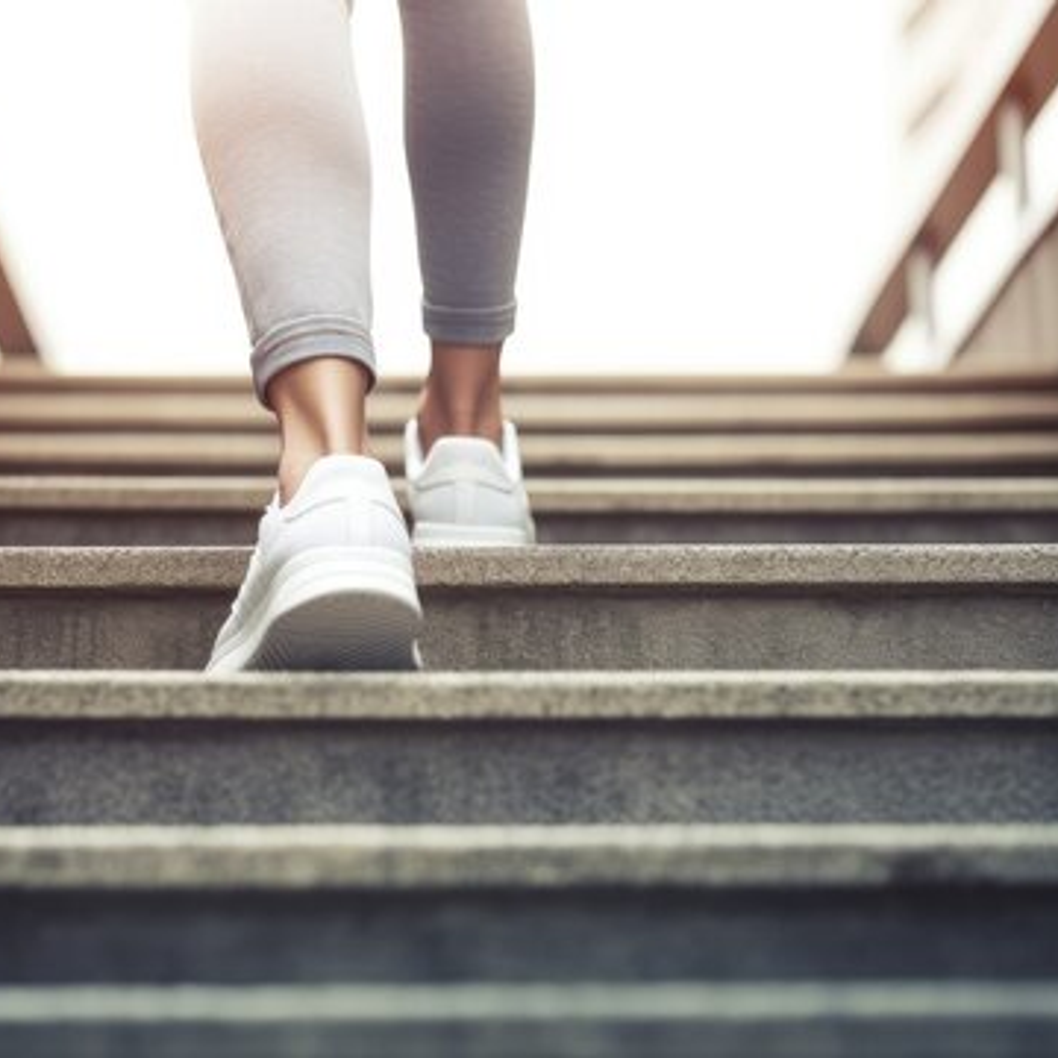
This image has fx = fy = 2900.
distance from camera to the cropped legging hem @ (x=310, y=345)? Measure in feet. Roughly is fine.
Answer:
approximately 5 ft
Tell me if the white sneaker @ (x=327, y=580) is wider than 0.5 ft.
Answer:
no
